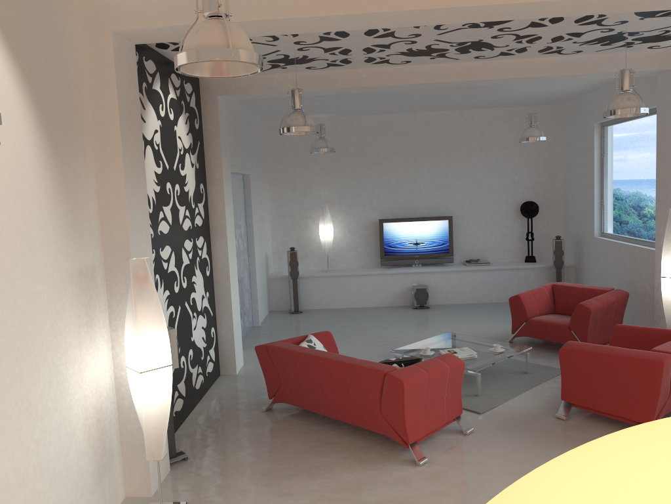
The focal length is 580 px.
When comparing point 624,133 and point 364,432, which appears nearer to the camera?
point 364,432

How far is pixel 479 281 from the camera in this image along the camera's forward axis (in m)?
10.5

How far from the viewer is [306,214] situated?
437 inches

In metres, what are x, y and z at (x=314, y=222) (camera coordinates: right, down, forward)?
(-0.39, -0.57, 11.10)

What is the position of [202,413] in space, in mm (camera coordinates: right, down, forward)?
(-1333, 1616, 5838)

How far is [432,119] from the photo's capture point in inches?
424

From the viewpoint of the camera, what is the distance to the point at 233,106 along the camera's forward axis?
838 centimetres

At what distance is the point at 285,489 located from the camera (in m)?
4.26

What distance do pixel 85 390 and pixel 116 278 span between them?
2.58 ft

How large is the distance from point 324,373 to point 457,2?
308 cm

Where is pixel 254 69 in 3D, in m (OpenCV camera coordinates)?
(-0.36, -0.81, 2.59)

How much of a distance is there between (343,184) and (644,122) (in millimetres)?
5127

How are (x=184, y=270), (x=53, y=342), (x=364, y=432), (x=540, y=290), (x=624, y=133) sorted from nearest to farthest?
1. (x=53, y=342)
2. (x=364, y=432)
3. (x=184, y=270)
4. (x=540, y=290)
5. (x=624, y=133)

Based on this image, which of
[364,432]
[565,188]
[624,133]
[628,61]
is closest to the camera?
[364,432]

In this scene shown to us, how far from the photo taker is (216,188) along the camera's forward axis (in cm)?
680

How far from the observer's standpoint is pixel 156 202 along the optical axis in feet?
16.9

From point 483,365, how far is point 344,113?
5914mm

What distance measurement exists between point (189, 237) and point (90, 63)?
7.86 feet

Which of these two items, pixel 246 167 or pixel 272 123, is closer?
pixel 246 167

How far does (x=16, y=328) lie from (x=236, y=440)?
2.60m

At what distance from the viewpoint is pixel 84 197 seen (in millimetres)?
3836

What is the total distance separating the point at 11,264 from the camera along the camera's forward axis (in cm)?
303

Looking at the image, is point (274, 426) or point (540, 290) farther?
point (540, 290)
